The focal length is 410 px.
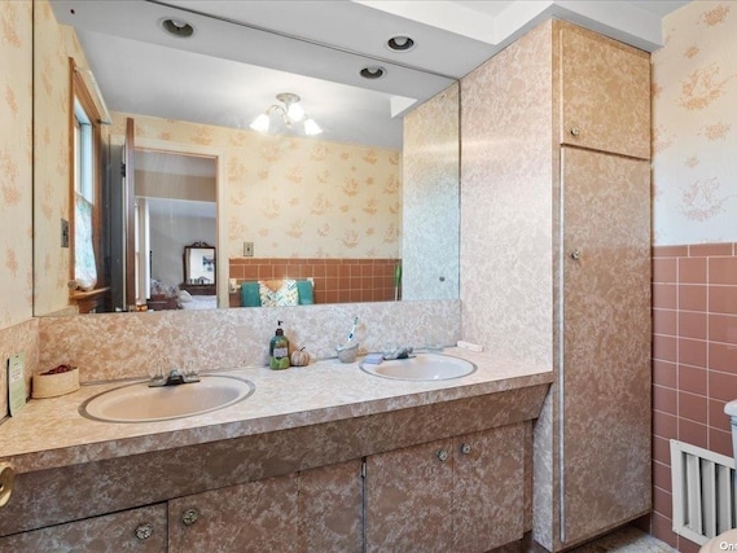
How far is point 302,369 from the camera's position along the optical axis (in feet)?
5.19

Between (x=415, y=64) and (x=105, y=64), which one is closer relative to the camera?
(x=105, y=64)

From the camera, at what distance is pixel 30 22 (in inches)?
51.0

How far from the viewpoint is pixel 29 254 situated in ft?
4.20

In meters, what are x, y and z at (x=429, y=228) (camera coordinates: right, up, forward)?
(0.31, 0.24, 2.06)

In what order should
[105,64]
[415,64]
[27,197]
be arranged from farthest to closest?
[415,64], [105,64], [27,197]

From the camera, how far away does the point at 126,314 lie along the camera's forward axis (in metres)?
1.48

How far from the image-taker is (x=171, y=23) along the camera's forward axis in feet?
4.99

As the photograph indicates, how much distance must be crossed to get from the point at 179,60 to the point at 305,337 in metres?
1.19

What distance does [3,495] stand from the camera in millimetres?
551

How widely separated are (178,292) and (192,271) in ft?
0.31

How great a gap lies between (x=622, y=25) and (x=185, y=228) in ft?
6.19

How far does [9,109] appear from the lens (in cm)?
114

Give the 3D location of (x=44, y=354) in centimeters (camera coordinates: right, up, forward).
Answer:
(-105, -25, 136)

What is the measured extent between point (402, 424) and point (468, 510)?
0.48 m

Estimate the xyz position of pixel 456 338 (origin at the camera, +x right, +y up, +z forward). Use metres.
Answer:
(0.43, -0.31, 2.01)

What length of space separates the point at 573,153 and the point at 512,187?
26cm

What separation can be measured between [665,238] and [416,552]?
1.58m

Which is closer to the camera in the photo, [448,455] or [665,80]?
[448,455]

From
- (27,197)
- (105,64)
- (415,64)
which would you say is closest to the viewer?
(27,197)

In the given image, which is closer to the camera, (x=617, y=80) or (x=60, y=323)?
(x=60, y=323)

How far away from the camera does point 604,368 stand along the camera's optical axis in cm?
164

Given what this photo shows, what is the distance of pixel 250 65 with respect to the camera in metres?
1.67
